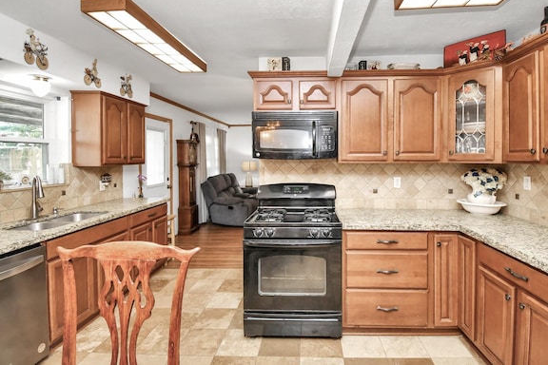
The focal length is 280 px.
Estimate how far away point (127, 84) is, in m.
3.332
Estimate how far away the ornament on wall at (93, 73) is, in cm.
282.3
